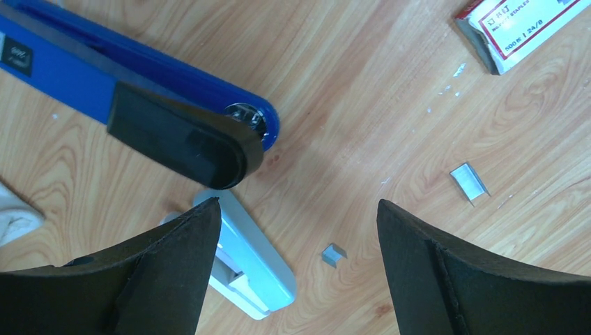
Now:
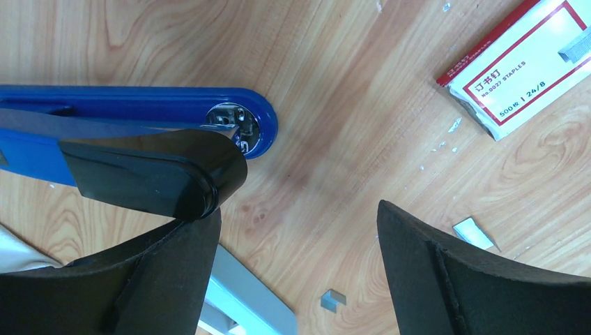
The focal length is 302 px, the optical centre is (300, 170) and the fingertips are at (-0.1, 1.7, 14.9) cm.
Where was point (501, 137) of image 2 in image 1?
[504, 70]
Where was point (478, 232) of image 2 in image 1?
[472, 178]
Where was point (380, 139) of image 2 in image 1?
[396, 79]
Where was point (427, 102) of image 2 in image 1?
[438, 46]
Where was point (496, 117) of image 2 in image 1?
[502, 52]
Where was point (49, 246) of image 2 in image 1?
[33, 192]
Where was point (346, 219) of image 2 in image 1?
[356, 163]
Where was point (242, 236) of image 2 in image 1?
[253, 180]
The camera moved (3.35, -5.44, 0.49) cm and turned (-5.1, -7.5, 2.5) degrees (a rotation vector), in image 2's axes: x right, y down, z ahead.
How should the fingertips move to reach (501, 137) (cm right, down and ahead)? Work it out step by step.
In image 1: (504, 70)
Lens distortion: small
Without the rotation = (504, 70) rotated by (5.1, 7.5, -2.5) degrees = (571, 15)
Parallax in y = 15 - 137 = -122 px
Pixels from centre = 15 - 170 = -155 px
Depth = (focal length * move down - pixels from centre * move ahead) / parallax = (302 * (-5.44) - (-155) * 0.49) / (-122) = (-1642.88 - (-75.95)) / (-122) = -1566.93 / (-122) = 12.8 cm
Right of the camera = (x - centre x) * depth / focal length = (501 - 300) * 12.8 / 302 = 8.5 cm
Down from the camera = (y - centre y) * depth / focal length = (137 - 170) * 12.8 / 302 = -1.4 cm
Offset = (right, down, depth) - fingertips = (8.5, -1.4, 12.8) - (-0.1, 1.7, 14.9) = (8.6, -3.1, -2.1) cm
Between the fingers? no
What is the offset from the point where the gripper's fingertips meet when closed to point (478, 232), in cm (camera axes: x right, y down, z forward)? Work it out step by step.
In image 1: (472, 178)
Lens distortion: small
Without the rotation = (472, 178) rotated by (5.1, 7.5, -2.5) degrees = (529, 141)
Parallax in y = 141 - 232 = -91 px
Pixels from centre = 141 - 170 = -29 px
Depth = (focal length * move down - pixels from centre * move ahead) / parallax = (302 * (-5.44) - (-29) * 0.49) / (-91) = (-1642.88 - (-14.21)) / (-91) = -1628.67 / (-91) = 17.9 cm
Right of the camera ~ 10.7 cm
Down from the camera ~ 3.7 cm
Offset = (right, down, depth) - fingertips = (10.7, 3.7, 17.9) - (-0.1, 1.7, 14.9) = (10.8, 2.0, 3.0) cm
Between the fingers? no
